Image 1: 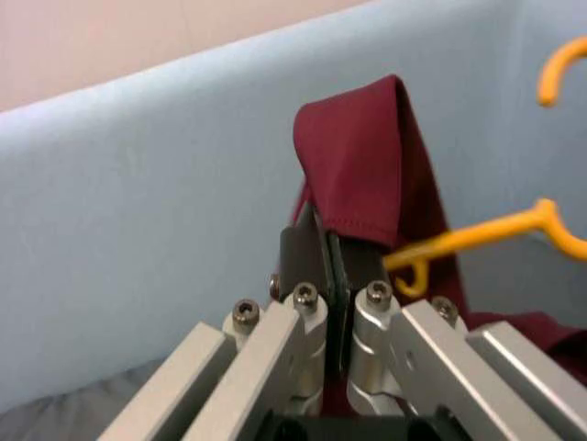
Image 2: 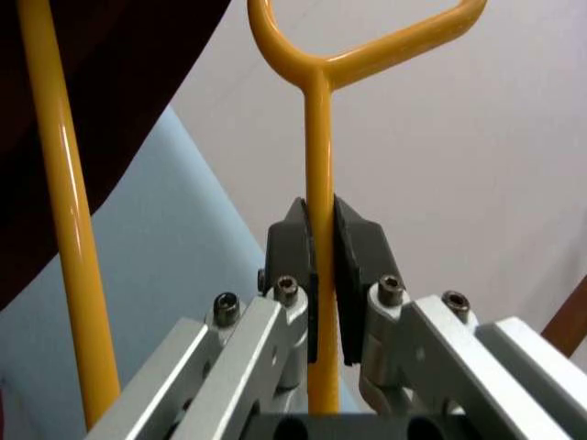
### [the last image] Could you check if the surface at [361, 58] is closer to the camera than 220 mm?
Yes

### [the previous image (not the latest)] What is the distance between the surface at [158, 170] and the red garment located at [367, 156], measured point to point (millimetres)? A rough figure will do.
453 mm

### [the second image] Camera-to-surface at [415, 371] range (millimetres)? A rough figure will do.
75 mm

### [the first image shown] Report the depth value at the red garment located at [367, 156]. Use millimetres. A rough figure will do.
124 mm

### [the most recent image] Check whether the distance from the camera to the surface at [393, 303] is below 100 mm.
Yes

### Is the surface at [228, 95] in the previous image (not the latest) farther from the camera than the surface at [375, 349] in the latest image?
Yes

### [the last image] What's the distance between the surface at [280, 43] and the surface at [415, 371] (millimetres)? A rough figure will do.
109 mm

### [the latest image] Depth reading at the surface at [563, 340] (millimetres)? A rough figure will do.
582 mm

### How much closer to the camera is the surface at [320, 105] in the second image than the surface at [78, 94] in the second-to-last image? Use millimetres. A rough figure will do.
336 mm

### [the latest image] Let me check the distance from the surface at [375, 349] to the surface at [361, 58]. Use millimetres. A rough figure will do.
88 mm

